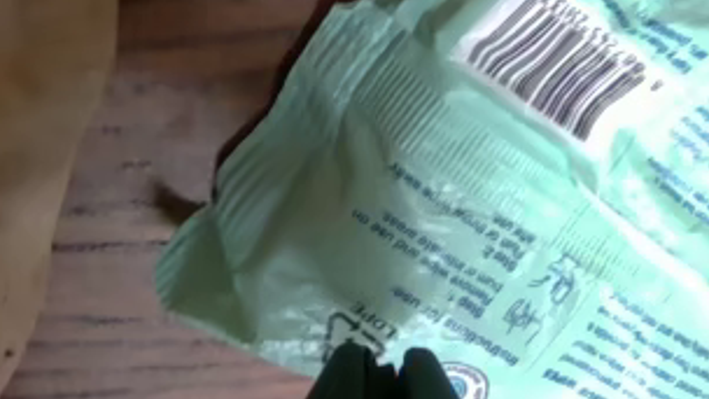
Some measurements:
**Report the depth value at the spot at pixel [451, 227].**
10.1 centimetres

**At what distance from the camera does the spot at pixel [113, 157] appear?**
10.6 centimetres

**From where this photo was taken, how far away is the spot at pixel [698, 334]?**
11.6 centimetres

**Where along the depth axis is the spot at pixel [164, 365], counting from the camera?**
12.9 centimetres

